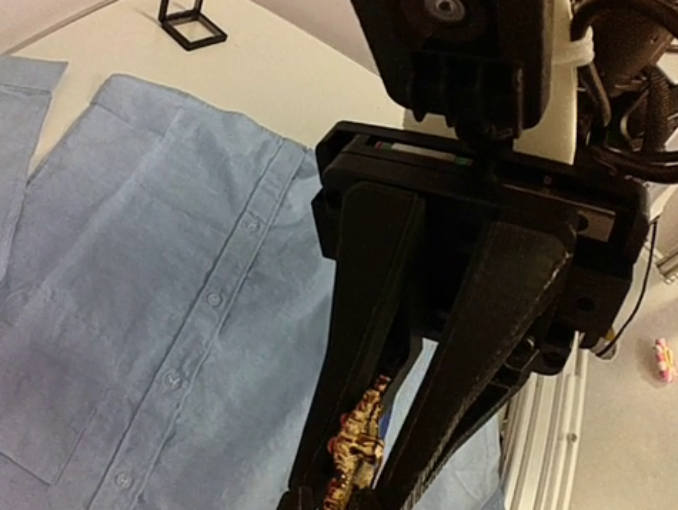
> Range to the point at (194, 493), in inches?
12
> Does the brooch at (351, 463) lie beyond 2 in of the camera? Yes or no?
yes
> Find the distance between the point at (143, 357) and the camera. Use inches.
14
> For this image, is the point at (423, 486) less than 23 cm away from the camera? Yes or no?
yes
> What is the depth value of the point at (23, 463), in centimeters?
27
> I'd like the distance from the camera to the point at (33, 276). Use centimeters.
35
